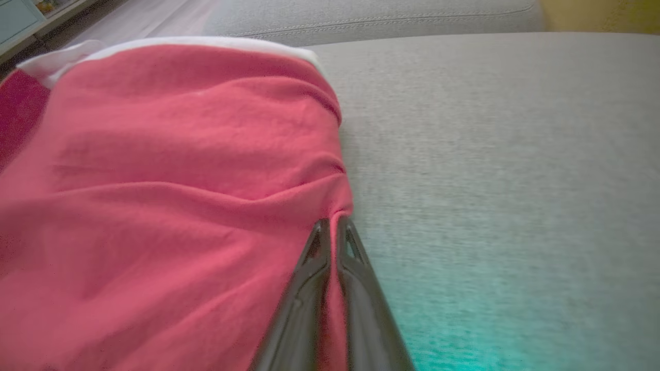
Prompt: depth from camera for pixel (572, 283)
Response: 8.9 cm.

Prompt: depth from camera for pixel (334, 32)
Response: 36.3 cm.

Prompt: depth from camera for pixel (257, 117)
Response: 10.3 cm.

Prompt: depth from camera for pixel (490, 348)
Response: 8.2 cm.

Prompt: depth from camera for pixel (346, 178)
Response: 10.5 cm.

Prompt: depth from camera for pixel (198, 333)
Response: 7.2 cm.

